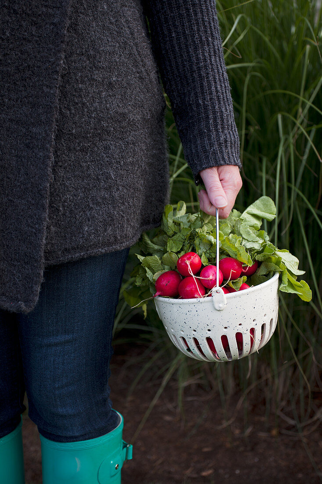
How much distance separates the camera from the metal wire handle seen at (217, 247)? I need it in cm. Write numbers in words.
One hundred centimetres
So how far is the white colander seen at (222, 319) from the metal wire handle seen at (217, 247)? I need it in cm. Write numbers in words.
Eleven centimetres
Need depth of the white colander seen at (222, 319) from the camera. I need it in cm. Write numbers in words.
Ninety-nine centimetres
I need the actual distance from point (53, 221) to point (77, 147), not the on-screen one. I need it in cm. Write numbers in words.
Twelve centimetres
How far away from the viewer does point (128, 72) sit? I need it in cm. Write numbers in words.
Ninety-seven centimetres
